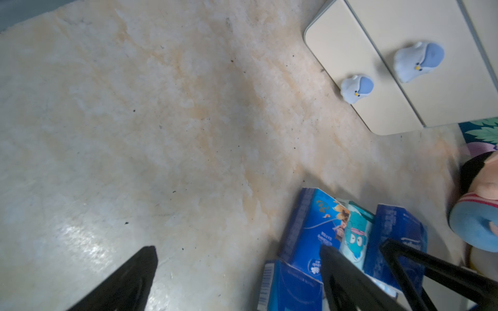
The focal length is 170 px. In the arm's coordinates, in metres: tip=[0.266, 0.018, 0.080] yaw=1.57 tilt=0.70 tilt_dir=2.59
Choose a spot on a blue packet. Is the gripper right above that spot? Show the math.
Blue packet: pixel (291, 292)
Spot straight below the gripper: (210, 224)
Offset right in the image ≈ 0.063 m
Offset up in the image ≈ -0.052 m
Image right, in the arm's axes = (cos(yaw), sin(yaw)) = (cos(1.57), sin(1.57)) = (0.001, 1.000)
Image up, in the arm's axes = (-sin(yaw), cos(yaw)) = (-1.000, 0.001)
Move = offset right × image right + offset up × image up = 0.063 × (0.001, 1.000) + (-0.052) × (-1.000, 0.001) = (0.052, 0.063) m
Target = tip + move = (0.266, 0.018) + (0.052, 0.063) = (0.318, 0.081) m
Distance to move = √(0.052² + 0.063²) = 0.082 m
Lined up (within 0.02 m)? 0.082 ≥ 0.02, so no
